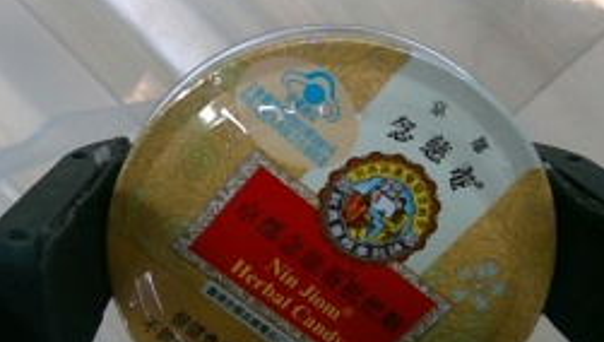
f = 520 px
<question>Please identify which of the spot at pixel (164, 73) and the spot at pixel (249, 172) is nearest the camera. Tell me briefly.</question>
<answer>That would be the spot at pixel (249, 172).</answer>
<question>So how far away from us is the spot at pixel (537, 61) in this picture? Tell me briefly.</question>
<answer>18.9 cm.</answer>
<question>What's the range from the camera to the spot at pixel (398, 162)? Tell me briefly.</question>
<answer>6.8 cm or so.</answer>
<question>how far is the spot at pixel (381, 104) from the spot at pixel (398, 307) in real life
Tell me briefly.</question>
<answer>About 2.8 cm.</answer>
<question>the depth at the spot at pixel (398, 307)? Tell me briefly.</question>
<answer>It's about 7.4 cm away.</answer>
<question>From where this photo was taken, how far away is the spot at pixel (321, 311)? Tell me briefly.</question>
<answer>About 7.4 cm from the camera.</answer>
<question>Distance of the spot at pixel (321, 311) relative to the spot at pixel (398, 162)? Tell me briefly.</question>
<answer>Close to 2.4 cm.</answer>
